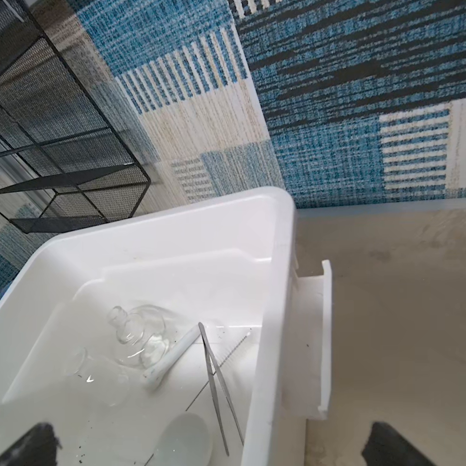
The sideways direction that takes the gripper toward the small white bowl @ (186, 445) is left.
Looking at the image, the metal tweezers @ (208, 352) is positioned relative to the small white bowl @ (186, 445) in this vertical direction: up.
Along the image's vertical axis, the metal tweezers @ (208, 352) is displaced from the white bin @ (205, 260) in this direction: down.
